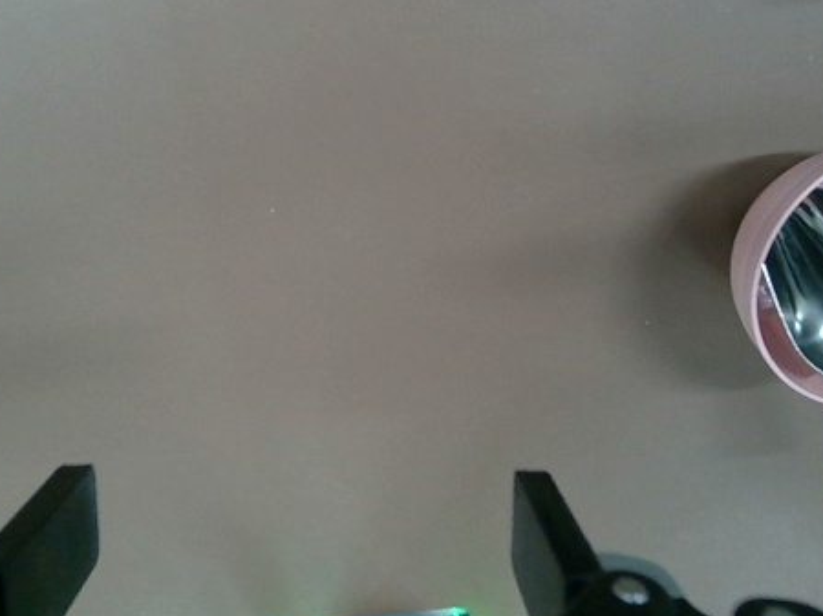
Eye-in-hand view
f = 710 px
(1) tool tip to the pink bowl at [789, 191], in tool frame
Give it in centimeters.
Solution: That's 30.6 centimeters right, 4.9 centimeters up and 31.7 centimeters forward.
